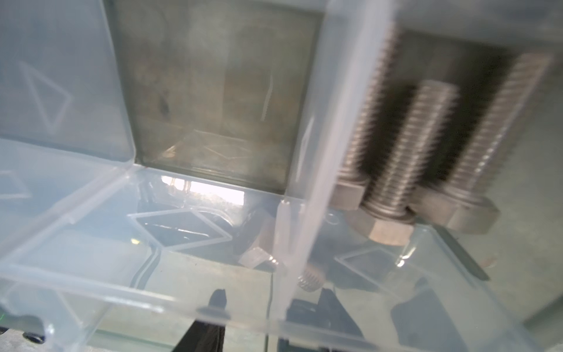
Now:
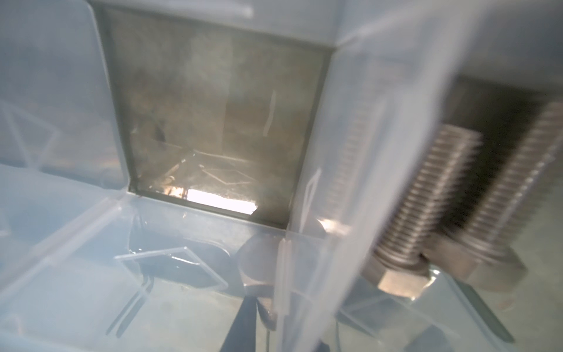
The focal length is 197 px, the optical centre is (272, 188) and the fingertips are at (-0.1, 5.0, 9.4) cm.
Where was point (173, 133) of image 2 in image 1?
[176, 103]
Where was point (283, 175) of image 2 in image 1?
[281, 141]
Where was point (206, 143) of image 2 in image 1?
[208, 112]
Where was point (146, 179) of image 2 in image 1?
[151, 152]
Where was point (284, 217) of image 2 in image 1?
[283, 184]
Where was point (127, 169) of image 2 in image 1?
[133, 141]
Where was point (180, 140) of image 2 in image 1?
[183, 110]
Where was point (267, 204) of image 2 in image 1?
[266, 171]
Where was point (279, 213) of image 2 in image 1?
[278, 179]
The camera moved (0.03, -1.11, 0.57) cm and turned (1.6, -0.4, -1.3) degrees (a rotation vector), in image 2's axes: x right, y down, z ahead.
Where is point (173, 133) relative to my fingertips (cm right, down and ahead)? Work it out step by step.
Match in image 1: (176, 103)
Lens distortion: small
Corrected for the turn = (176, 103) rotated by (-1.6, 0.4, 1.3) degrees = (181, 108)
Shift in y = 108 − 133 = -25 px
Pixels from centre = 108 − 188 = -80 px
Depth = (focal length × move down − pixels from centre × move ahead) ÷ shift = (197 × (-1.11) − (-80) × 0.57) ÷ (-25) = (-218.67 − (-45.6)) ÷ (-25) = -173.07 ÷ (-25) = 6.9 cm
Right of the camera = (x − centre x) × depth ÷ focal length = (173 − 272) × 6.9 ÷ 197 = -3.5 cm
Down from the camera = (y − centre y) × depth ÷ focal length = (133 − 188) × 6.9 ÷ 197 = -1.9 cm
Offset = (right, down, depth) − fingertips = (-3.5, -1.9, 6.9) − (-0.1, 5.0, 9.4) = (-3.4, -6.9, -2.5) cm
Between the fingers? no
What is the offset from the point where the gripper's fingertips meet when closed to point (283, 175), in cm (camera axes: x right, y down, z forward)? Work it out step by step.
Match in image 1: (281, 141)
Lens distortion: small
Corrected for the turn = (281, 141) rotated by (-1.6, 0.4, 1.3) degrees = (283, 147)
Shift in y = 147 − 175 = -28 px
Pixels from centre = 147 − 188 = -41 px
Depth = (focal length × move down − pixels from centre × move ahead) ÷ shift = (197 × (-1.11) − (-41) × 0.57) ÷ (-28) = (-218.67 − (-23.37)) ÷ (-28) = -195.3 ÷ (-28) = 7.0 cm
Right of the camera = (x − centre x) × depth ÷ focal length = (283 − 272) × 7.0 ÷ 197 = 0.4 cm
Down from the camera = (y − centre y) × depth ÷ focal length = (175 − 188) × 7.0 ÷ 197 = -0.5 cm
Offset = (right, down, depth) − fingertips = (0.4, -0.5, 7.0) − (-0.1, 5.0, 9.4) = (0.5, -5.5, -2.4) cm
Between the fingers? no
